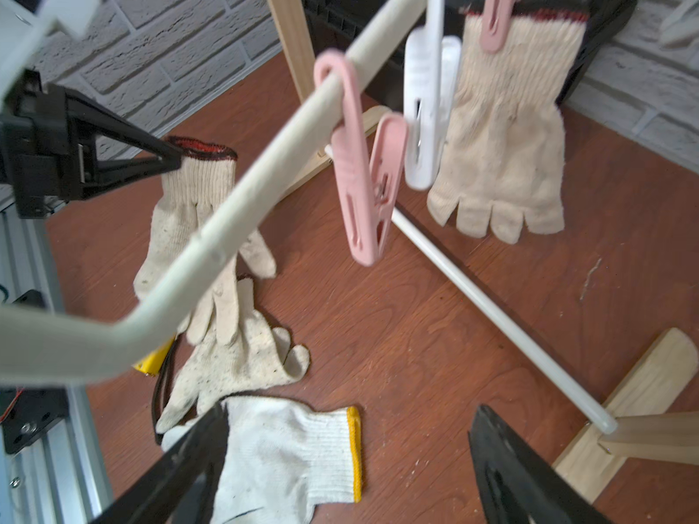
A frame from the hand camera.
In the camera's view, would moving the gripper a little to the right bring it sideways nearer to the pink clip near x=494, y=28?
=> Yes.
If the robot visits the pink clip near x=494, y=28 first and then the dirty knit glove near x=293, y=457, which way does it travel between them, right or left?
=> Left.
If you crop this photo a little at a time from the bottom edge, which of the pink clip near x=494, y=28 or the dirty knit glove near x=293, y=457 gets cut off first?
=> The dirty knit glove.
